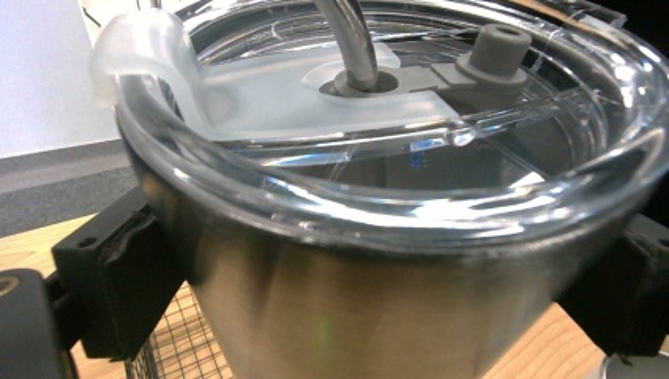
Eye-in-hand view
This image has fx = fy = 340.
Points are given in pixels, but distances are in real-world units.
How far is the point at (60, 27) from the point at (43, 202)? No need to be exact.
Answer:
2 ft
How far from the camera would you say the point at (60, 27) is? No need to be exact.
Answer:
4 ft
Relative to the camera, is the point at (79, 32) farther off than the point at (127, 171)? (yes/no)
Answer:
no
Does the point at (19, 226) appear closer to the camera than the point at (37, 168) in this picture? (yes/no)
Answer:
yes
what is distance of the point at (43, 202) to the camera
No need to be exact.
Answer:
4 ft
